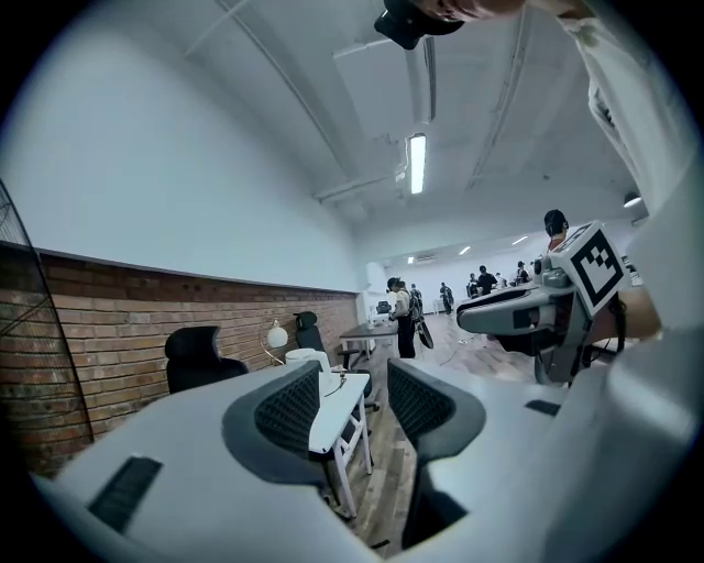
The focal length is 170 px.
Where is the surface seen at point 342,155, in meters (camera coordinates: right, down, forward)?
(-0.145, -1.734, 2.010)

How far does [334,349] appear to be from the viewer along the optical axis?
7.457ft

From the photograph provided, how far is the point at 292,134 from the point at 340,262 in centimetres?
194.5

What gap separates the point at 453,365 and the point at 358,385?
81.55 inches

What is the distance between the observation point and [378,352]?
11.014ft

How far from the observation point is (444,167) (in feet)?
8.04

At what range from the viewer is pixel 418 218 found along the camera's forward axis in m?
3.37

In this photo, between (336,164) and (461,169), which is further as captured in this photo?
(461,169)

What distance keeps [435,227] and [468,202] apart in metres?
1.00

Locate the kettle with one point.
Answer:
[306, 357]

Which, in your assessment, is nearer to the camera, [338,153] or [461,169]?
[338,153]

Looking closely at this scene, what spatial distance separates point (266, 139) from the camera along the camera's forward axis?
4.049ft

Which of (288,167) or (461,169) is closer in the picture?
(288,167)

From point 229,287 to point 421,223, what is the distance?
3.56 meters

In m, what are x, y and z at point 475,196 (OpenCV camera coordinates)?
(2.762, -1.860, 2.995)

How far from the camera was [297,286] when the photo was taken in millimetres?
1535

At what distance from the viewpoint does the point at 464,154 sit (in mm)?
2114

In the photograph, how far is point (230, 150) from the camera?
33.19 inches
